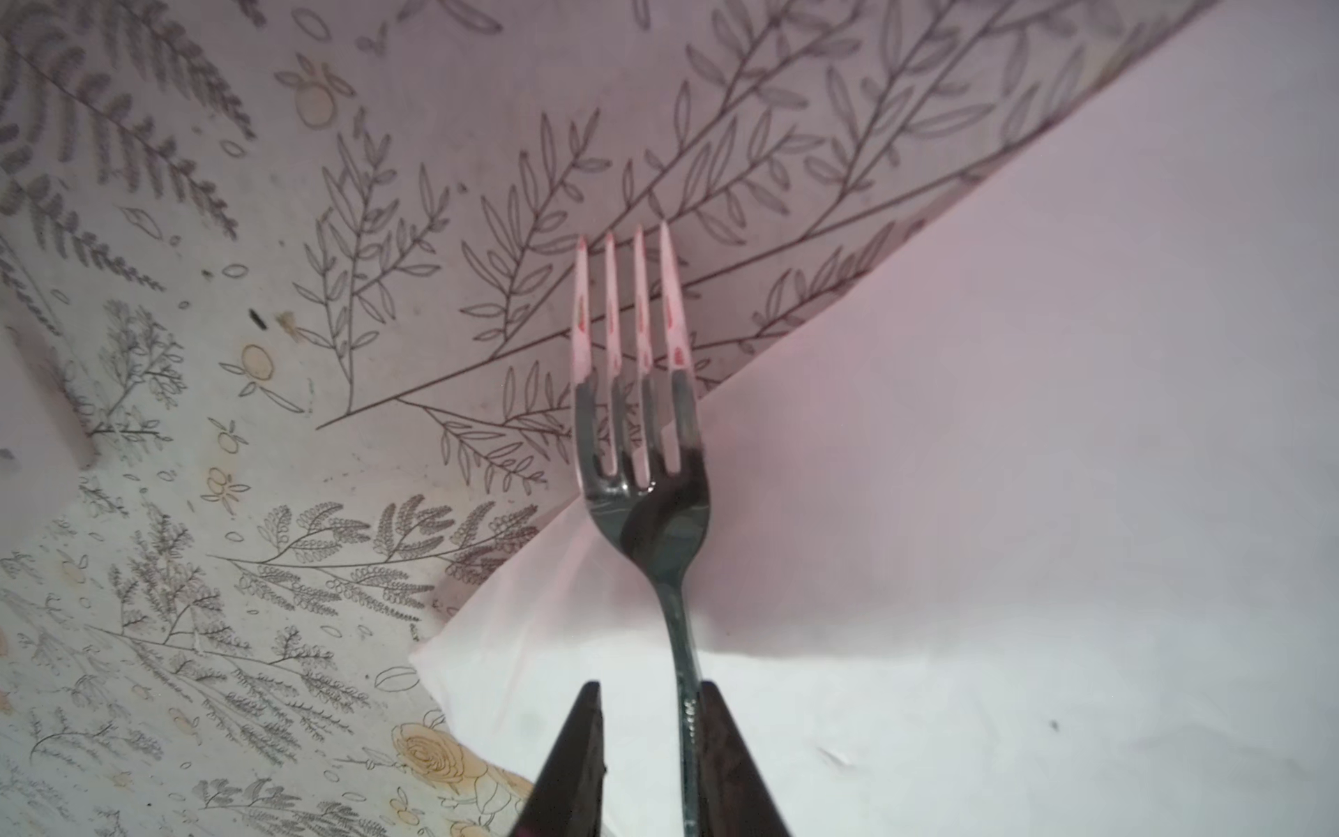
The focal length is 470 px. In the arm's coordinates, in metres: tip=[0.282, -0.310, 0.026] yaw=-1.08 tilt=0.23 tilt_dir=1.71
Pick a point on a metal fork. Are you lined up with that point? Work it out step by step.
Metal fork: at (648, 513)
Going straight down, the gripper lands at: (660, 646)
Error right in the picture ≈ 0.001 m
Error up in the picture ≈ 0.042 m
Picture right, in the arm's axes = (cos(yaw), sin(yaw)) = (cos(-1.08), sin(-1.08)) = (0.471, -0.882)
Picture up, in the arm's axes = (-sin(yaw), cos(yaw)) = (0.882, 0.471)
Move = error right × picture right + error up × picture up = 0.001 × (0.471, -0.882) + 0.042 × (0.882, 0.471) = (0.038, 0.019) m
New position = tip + move = (0.282, -0.310) + (0.038, 0.019) = (0.320, -0.291) m
Length of the move = √(0.038² + 0.019²) = 0.042 m
Lined up (within 0.02 m)? 0.042 ≥ 0.02, so no
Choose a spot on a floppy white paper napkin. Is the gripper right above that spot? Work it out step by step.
Floppy white paper napkin: at (1015, 573)
Going straight down, the gripper lands at: (660, 646)
Error right in the picture ≈ 0.065 m
Error up in the picture ≈ 0.031 m
Picture right, in the arm's axes = (cos(yaw), sin(yaw)) = (cos(-1.08), sin(-1.08)) = (0.471, -0.882)
Picture up, in the arm's axes = (-sin(yaw), cos(yaw)) = (0.882, 0.471)
Move = error right × picture right + error up × picture up = 0.065 × (0.471, -0.882) + 0.031 × (0.882, 0.471) = (0.058, -0.043) m
New position = tip + move = (0.282, -0.310) + (0.058, -0.043) = (0.340, -0.353) m
Length of the move = √(0.058² + (-0.043)²) = 0.072 m
Lined up (within 0.02 m)? 0.072 ≥ 0.02, so no
